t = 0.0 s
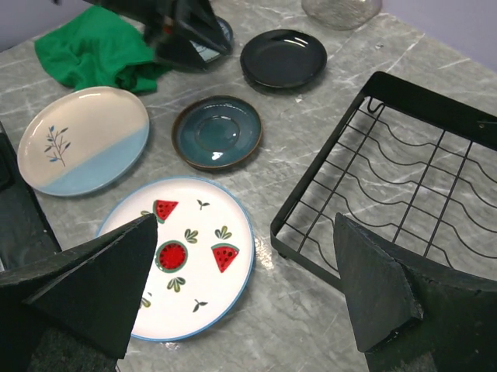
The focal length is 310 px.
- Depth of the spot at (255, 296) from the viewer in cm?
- 36.3 centimeters
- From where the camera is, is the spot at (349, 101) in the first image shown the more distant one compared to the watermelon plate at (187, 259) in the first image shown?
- Yes
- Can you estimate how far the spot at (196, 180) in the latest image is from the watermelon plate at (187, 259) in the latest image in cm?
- 10.8 centimeters
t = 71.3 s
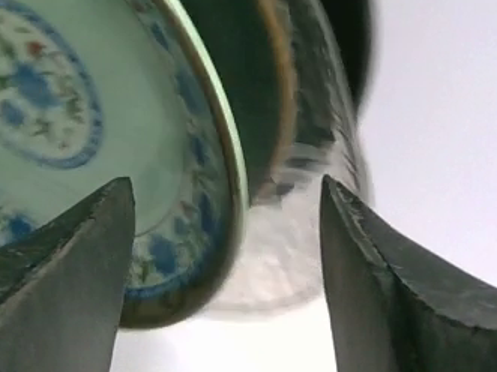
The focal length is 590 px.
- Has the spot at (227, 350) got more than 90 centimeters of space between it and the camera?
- No
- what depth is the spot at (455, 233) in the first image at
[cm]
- 38.1 centimeters
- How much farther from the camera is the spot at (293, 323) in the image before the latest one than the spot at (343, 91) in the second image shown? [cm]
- 18.7 centimeters
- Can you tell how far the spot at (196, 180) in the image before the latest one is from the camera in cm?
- 42.3 centimeters
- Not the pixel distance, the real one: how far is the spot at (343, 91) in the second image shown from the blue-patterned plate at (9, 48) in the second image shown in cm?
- 9.2 centimeters
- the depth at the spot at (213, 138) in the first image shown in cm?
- 47.4 centimeters
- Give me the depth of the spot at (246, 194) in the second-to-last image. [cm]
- 42.9 centimeters
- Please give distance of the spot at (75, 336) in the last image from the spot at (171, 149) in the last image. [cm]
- 5.7 centimeters
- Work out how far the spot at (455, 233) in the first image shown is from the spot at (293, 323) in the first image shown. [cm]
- 23.2 centimeters
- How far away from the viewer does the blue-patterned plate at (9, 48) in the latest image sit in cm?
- 15.7 centimeters
